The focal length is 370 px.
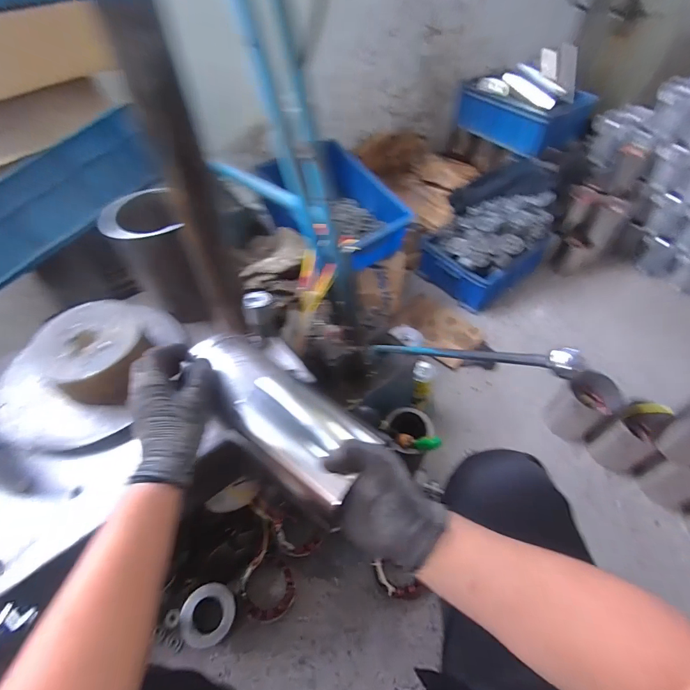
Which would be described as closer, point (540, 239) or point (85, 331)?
point (85, 331)

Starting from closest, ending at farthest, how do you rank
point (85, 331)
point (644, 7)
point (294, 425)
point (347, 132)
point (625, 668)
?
point (625, 668) → point (294, 425) → point (85, 331) → point (347, 132) → point (644, 7)

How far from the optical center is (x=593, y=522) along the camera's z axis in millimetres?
897

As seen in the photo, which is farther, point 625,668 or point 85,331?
point 85,331

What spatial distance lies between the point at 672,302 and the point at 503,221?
80.3 centimetres

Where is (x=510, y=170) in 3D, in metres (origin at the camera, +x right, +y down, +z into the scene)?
(0.475, -0.501, 1.071)

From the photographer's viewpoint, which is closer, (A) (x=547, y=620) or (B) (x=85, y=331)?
(A) (x=547, y=620)

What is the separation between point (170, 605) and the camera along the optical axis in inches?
29.66

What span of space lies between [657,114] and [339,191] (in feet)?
3.507

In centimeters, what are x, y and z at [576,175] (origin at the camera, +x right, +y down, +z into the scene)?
(86.1, -63.1, 138.8)

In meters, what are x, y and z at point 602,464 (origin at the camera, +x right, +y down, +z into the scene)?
(0.673, 0.311, 0.975)

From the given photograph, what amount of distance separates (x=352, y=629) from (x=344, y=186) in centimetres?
114.5

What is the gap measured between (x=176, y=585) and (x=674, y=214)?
1.805 m

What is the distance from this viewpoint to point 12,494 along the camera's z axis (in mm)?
493

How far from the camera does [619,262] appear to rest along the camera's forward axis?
4.928ft

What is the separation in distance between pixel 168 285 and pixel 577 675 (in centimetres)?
66.8

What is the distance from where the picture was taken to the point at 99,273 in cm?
74.6

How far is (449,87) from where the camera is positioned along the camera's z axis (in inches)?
57.93

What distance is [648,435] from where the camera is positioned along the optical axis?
36.70 inches

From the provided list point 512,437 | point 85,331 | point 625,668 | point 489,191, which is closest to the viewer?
point 625,668

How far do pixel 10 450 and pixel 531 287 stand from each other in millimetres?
1510

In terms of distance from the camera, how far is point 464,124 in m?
1.484

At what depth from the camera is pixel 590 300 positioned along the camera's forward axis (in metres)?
1.548
